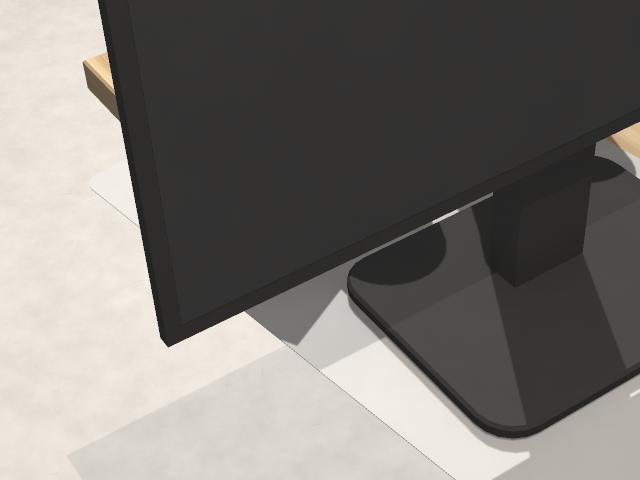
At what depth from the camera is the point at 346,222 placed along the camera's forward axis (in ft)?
2.07

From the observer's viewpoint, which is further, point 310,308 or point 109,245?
point 109,245

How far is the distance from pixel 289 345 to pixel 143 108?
26.7 centimetres

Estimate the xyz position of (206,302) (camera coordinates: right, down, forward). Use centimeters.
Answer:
(-5.5, 3.0, 60.6)

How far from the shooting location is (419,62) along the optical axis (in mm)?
597

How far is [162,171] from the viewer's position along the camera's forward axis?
54.5 cm

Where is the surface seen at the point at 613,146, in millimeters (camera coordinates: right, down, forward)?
(207, -66, 886)

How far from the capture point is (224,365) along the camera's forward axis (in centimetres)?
200.3

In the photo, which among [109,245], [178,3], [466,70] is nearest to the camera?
[178,3]

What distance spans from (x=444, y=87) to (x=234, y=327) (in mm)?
1480

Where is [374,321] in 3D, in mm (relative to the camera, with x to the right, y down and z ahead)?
(33, 49, 761)

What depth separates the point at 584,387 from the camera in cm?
70.5

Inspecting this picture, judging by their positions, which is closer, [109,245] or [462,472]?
[462,472]

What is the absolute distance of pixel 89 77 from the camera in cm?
100.6

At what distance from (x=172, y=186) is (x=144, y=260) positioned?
1669 millimetres

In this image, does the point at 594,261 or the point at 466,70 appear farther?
the point at 594,261

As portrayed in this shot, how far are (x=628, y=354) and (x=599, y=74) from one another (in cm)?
16.3

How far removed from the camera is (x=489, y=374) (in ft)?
2.35

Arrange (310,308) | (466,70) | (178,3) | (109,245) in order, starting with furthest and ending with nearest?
(109,245) > (310,308) > (466,70) > (178,3)

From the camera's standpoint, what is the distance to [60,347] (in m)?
2.05

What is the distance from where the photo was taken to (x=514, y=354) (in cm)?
72.6

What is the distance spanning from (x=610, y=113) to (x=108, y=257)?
5.256 feet

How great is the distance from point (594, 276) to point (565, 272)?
0.70 inches
